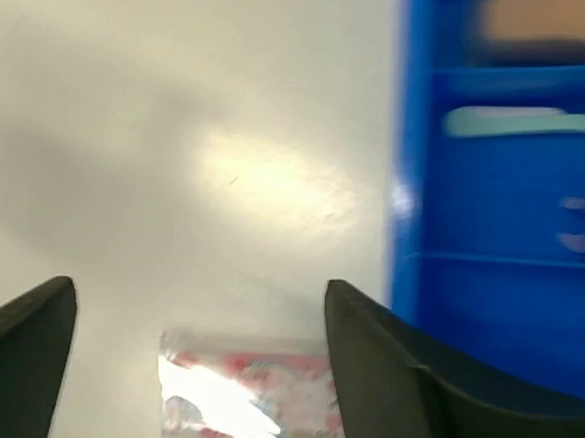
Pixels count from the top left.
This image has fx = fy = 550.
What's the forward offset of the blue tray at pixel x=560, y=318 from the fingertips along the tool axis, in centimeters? 5.8cm.
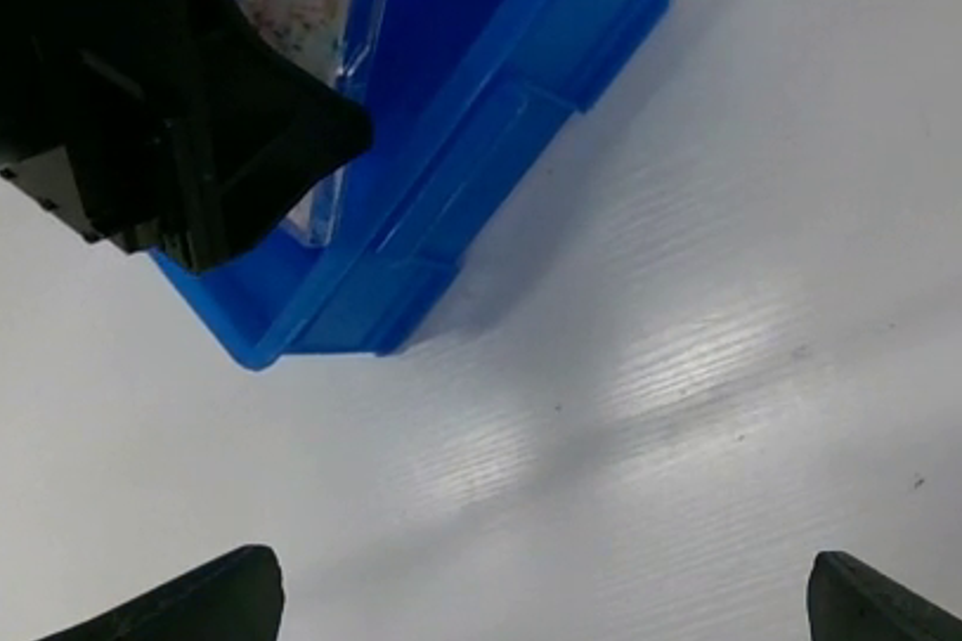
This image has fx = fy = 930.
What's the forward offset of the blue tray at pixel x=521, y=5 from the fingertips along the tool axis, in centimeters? 20.5cm.
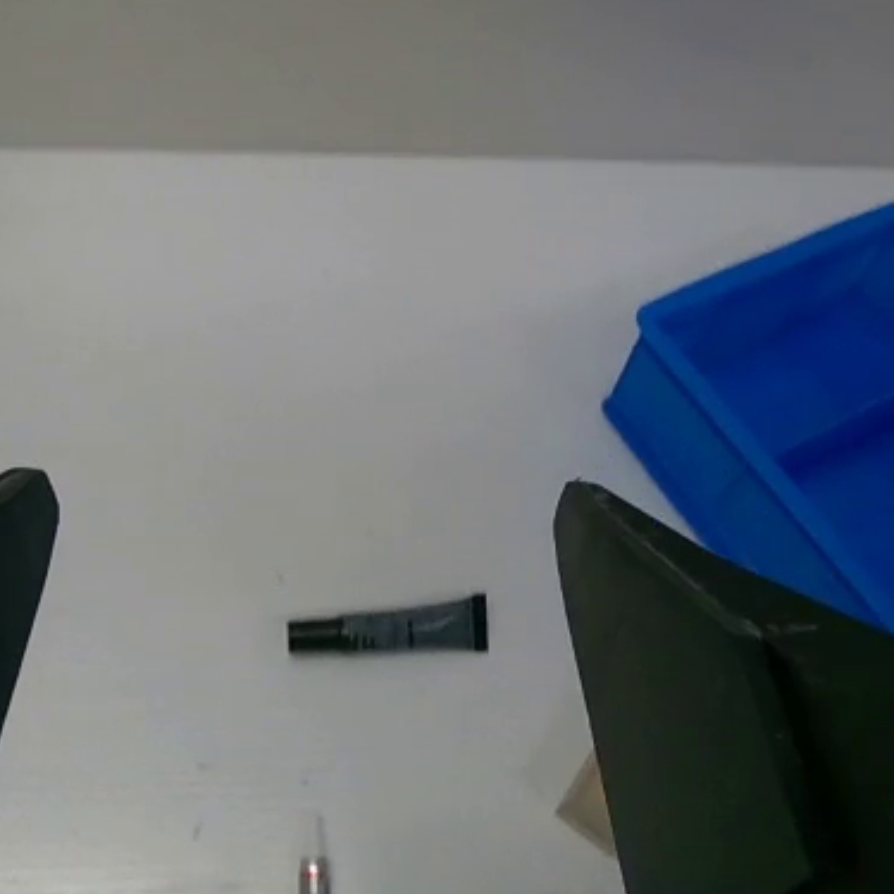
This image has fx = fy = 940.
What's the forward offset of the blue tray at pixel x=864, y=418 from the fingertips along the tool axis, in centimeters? 21.3cm.
